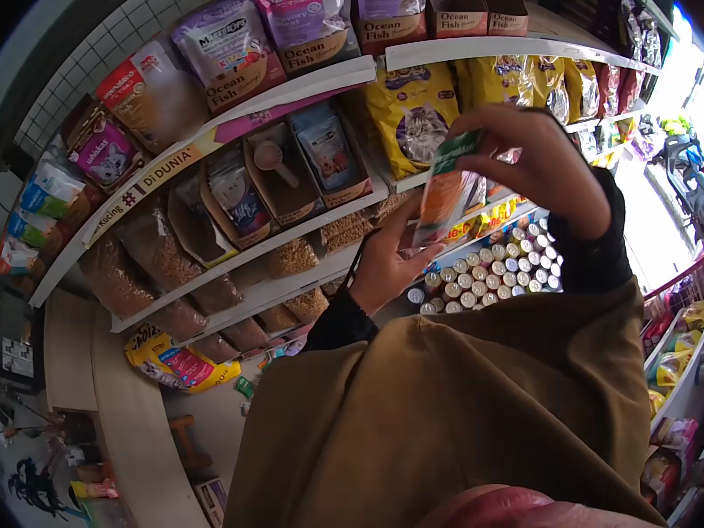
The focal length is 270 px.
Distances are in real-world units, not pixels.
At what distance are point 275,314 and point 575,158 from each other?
38.36 inches

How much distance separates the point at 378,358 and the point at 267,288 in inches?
25.21

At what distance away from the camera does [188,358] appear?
1.023m

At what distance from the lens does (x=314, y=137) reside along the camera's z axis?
0.490 meters

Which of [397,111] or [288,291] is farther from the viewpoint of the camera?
[288,291]

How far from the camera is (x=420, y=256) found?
11.72 inches

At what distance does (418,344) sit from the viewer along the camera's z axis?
31.3 cm

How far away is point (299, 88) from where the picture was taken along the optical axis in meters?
0.274

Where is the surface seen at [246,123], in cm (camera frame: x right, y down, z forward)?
(-13.2, -17.8, 29.1)

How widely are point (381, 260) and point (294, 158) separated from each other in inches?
15.66

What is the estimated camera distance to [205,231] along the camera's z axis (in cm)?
58.2

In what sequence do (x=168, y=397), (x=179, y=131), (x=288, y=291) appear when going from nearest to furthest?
(x=179, y=131) → (x=288, y=291) → (x=168, y=397)

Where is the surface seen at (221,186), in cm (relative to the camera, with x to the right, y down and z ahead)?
(-25.9, -15.6, 48.2)

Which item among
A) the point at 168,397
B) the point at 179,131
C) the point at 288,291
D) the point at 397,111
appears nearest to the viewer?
the point at 179,131

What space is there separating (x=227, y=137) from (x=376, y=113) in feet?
1.005

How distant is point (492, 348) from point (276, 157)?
20.12 inches

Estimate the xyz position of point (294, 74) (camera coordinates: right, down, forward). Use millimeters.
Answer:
(-69, -228, 265)

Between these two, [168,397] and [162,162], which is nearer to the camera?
[162,162]

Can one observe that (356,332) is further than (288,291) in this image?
No

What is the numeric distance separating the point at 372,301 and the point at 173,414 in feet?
4.757

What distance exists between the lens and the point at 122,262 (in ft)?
1.462

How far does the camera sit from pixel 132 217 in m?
0.406

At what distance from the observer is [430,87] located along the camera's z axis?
454mm
